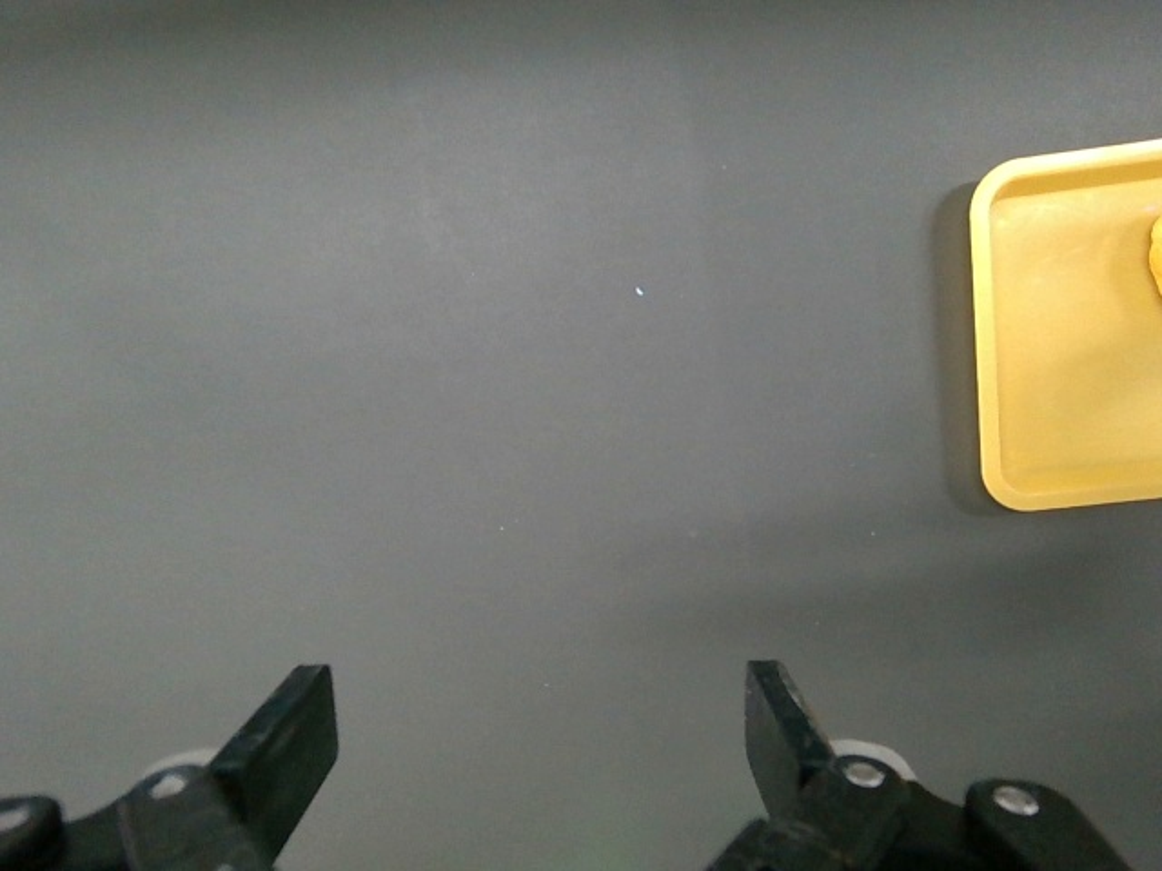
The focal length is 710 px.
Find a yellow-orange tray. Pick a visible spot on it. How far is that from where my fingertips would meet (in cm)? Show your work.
Where the fingertips would meet: pixel (542, 709), depth ≈ 16.4 cm
Yellow-orange tray: pixel (1066, 300), depth ≈ 53.9 cm
Ahead = object depth - fingertip depth = 53.9 - 16.4 = 37.5 cm
Right of the fingertips ≈ 38.2 cm
Down from the fingertips ≈ -17.3 cm
Distance = √(ahead² + right² + down²) = √(37.5² + 38.2² + (-17.3)²) = 56.3 cm
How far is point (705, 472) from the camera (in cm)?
58.3
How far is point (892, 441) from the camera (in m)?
0.570
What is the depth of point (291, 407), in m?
0.594
